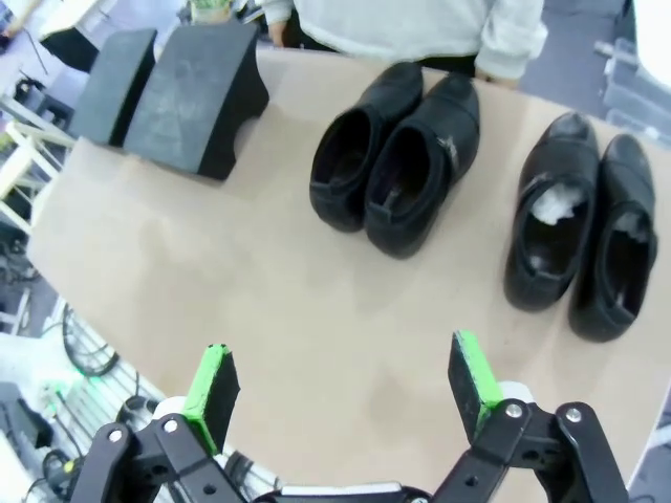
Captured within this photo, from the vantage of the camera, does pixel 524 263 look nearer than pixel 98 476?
No

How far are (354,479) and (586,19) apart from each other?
7.478ft

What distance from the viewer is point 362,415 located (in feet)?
1.330

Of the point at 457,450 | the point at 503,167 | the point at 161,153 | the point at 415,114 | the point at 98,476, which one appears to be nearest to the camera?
the point at 98,476

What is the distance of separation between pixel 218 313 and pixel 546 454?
46.7 centimetres

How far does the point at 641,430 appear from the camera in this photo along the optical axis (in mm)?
302

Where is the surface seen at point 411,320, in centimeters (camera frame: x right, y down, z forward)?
(8.4, 6.4, 42.0)

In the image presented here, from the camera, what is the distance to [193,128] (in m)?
0.508

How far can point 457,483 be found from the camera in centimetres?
6.6

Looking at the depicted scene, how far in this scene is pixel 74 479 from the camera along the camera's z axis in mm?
599

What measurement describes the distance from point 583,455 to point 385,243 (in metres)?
0.341

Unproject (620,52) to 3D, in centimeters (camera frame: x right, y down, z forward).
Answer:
(138.6, -102.9, 127.0)

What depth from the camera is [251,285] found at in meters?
0.490

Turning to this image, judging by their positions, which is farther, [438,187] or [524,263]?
[438,187]

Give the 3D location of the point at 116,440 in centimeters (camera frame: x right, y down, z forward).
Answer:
(-5.6, 4.5, 7.7)

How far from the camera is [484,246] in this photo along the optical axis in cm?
41.8

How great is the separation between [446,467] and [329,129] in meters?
0.409

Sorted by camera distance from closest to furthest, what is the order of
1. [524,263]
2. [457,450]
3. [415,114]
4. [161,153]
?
1. [524,263]
2. [457,450]
3. [415,114]
4. [161,153]

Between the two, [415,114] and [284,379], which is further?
[284,379]

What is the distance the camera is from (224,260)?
0.513 meters

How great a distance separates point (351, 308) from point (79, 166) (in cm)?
71.6

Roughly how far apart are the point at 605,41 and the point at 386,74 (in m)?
1.799

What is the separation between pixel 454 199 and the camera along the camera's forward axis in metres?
0.444
